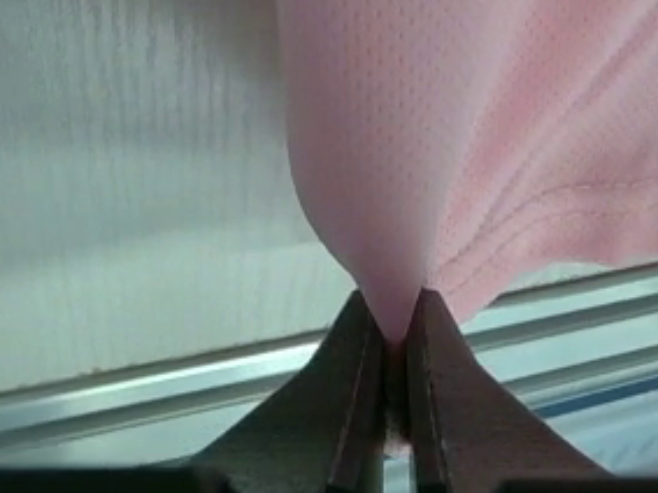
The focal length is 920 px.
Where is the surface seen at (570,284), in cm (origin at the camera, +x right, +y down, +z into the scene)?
(5.8, 0.9, 22.4)

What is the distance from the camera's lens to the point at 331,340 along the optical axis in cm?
11.7

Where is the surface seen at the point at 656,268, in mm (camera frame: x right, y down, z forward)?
(83, 6, 230)

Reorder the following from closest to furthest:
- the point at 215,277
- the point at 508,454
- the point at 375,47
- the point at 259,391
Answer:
the point at 508,454 → the point at 375,47 → the point at 215,277 → the point at 259,391

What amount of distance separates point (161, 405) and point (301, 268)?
0.172 ft

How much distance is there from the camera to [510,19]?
0.126 m

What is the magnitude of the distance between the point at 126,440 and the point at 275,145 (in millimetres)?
97

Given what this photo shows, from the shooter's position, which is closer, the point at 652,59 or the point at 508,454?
the point at 508,454

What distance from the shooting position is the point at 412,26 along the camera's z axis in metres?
0.109

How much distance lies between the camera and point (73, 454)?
8.59 inches

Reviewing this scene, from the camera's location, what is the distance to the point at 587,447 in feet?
1.024

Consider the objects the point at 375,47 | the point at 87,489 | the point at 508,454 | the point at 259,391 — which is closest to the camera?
the point at 87,489

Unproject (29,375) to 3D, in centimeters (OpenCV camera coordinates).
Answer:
(-6.1, 2.6, 19.1)

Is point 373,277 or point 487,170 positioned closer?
point 373,277

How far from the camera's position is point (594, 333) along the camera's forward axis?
0.817 feet

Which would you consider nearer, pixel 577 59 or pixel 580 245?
pixel 577 59

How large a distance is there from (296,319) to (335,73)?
9.8cm

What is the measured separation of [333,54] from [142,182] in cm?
5.6

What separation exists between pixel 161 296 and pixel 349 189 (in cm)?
7.2

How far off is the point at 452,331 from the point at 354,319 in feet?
0.045

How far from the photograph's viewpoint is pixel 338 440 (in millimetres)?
85

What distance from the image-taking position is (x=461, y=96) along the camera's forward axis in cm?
12.0

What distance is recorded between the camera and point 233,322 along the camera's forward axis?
0.644 ft
